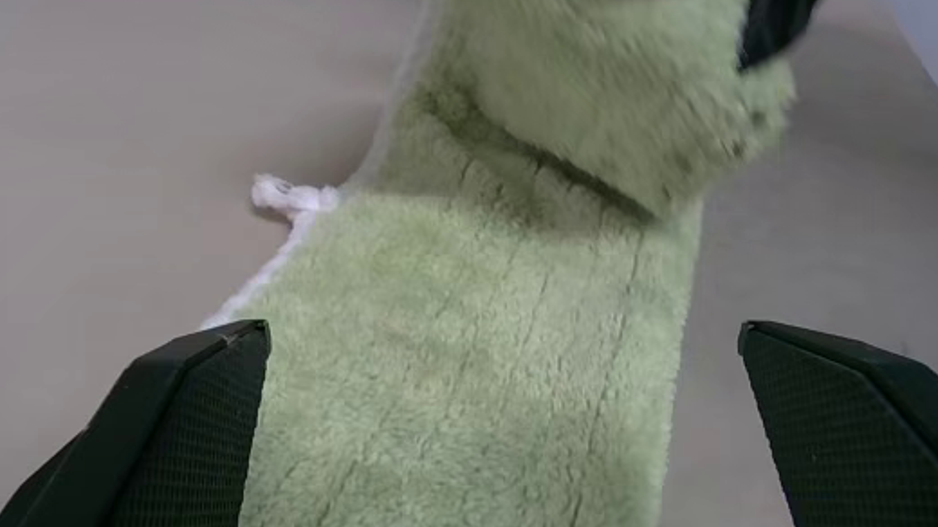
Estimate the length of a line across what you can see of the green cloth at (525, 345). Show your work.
Physical size ~ 10.3 cm
Edges: (275, 278), (674, 386)
Size in pixels = sqrt((674 - 275)**2 + (386 - 278)**2) = 413 px
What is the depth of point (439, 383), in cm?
15.8
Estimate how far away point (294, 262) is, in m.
0.192
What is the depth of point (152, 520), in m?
0.065
